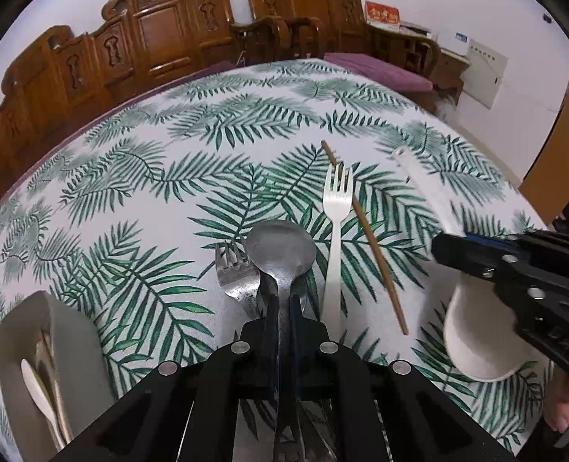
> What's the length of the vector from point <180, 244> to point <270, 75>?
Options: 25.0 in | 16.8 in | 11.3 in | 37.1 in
16.8 in
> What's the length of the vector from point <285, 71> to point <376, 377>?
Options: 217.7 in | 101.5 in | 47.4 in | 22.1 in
22.1 in
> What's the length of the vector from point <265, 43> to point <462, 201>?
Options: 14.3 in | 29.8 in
29.8 in
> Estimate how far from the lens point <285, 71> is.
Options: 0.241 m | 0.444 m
0.444 m
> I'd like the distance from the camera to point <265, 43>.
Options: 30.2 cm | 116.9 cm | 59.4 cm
59.4 cm
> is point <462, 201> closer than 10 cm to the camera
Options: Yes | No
No
